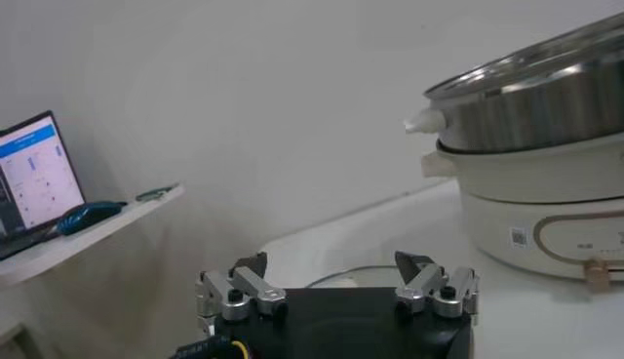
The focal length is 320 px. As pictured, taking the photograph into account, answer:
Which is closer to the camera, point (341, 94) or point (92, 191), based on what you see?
point (341, 94)

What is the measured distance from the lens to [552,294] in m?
0.311

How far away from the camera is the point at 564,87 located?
25.6 cm

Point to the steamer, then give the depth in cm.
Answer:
(546, 99), 26.5 cm

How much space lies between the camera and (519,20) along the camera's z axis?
61.6 cm

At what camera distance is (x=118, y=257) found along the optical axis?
903 millimetres

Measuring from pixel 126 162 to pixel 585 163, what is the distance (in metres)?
0.898

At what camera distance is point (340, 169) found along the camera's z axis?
2.453 feet

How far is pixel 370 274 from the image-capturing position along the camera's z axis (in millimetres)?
474

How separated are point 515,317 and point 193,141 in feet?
2.345

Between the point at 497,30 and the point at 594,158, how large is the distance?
477mm

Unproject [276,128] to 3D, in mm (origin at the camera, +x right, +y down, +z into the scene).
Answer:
(-82, -130, 742)

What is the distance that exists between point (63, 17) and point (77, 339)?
0.931 m

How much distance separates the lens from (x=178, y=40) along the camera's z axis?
719 mm

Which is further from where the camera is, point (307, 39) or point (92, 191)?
point (92, 191)

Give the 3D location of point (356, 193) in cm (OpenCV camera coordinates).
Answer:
(10.4, 2.1, 75.8)

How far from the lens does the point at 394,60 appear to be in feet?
2.189

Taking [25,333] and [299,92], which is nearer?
[299,92]
